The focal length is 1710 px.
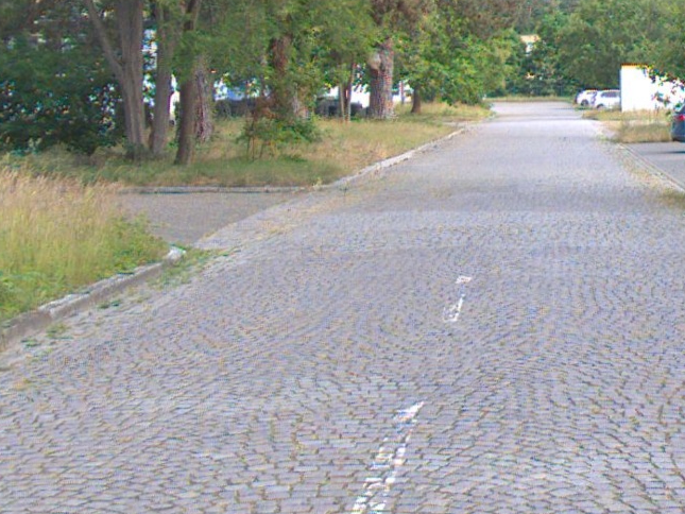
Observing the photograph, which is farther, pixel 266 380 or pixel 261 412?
pixel 266 380

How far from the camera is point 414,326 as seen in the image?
37.6 ft

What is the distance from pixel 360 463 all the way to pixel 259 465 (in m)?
0.42

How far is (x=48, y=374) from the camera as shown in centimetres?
1077

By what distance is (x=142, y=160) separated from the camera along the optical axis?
3179 centimetres

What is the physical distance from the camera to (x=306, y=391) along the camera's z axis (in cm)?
919

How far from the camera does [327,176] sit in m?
31.2

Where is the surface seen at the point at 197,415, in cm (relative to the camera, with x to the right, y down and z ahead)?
(-69, 72, 865)

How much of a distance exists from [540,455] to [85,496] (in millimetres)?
1844

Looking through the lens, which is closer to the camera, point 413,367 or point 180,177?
point 413,367

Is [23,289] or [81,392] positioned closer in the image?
[81,392]

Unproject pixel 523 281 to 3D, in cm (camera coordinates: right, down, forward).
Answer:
(148, 20, 1415)

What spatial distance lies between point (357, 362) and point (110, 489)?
3.10 metres

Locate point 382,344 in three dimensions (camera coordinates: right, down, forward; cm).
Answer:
(25, 51, 1078)

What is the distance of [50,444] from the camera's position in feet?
27.2

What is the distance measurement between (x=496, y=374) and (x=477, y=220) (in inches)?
465

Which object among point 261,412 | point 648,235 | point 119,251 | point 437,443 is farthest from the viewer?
point 648,235

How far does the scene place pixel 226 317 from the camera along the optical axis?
1285 centimetres

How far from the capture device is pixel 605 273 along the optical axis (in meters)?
14.9

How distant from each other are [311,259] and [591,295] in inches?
172

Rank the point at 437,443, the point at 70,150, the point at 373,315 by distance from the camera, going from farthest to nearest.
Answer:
the point at 70,150 → the point at 373,315 → the point at 437,443

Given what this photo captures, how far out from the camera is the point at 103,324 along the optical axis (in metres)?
13.3

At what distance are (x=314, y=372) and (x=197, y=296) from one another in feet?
15.6
